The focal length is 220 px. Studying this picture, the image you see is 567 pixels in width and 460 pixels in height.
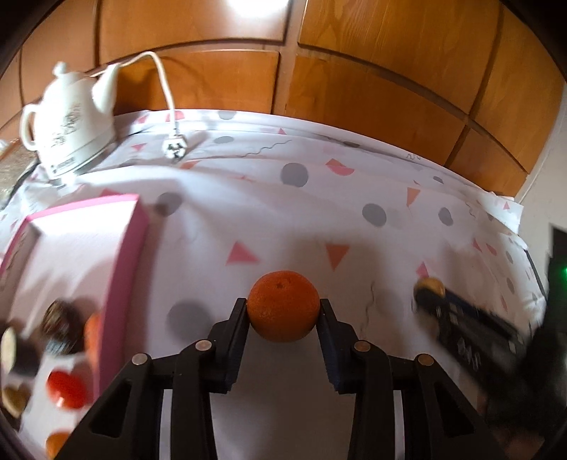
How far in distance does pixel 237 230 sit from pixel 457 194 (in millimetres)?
406

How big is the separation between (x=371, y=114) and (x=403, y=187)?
0.550 ft

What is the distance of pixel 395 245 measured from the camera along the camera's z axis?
20.9 centimetres

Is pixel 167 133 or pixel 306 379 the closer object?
pixel 306 379

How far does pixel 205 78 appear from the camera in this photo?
0.882 feet

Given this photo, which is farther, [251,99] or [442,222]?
[251,99]

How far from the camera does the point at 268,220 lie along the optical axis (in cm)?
19.5

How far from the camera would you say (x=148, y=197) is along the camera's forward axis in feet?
0.613

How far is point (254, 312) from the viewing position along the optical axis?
9.9cm

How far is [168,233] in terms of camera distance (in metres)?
0.166

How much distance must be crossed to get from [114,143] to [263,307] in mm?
382

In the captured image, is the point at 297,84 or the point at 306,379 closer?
the point at 306,379

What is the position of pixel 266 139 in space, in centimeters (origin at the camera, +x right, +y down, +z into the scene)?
(-2.3, -16.1, 29.9)

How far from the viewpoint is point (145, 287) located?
0.431ft

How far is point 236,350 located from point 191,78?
0.402m

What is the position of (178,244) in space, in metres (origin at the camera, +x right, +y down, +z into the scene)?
(-0.082, -0.001, 0.161)

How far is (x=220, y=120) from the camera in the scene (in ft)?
0.965

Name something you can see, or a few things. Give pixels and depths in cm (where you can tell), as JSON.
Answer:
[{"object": "pink box", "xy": [124, 254], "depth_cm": 12.2}, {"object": "white kettle", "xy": [71, 120]}]
